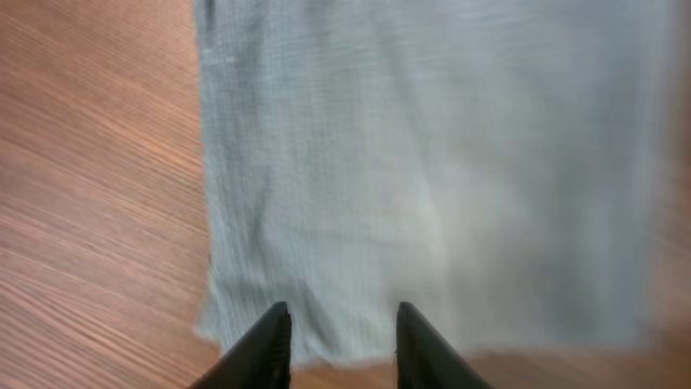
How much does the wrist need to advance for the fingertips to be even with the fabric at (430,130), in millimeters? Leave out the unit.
131
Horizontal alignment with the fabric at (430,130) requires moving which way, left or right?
right
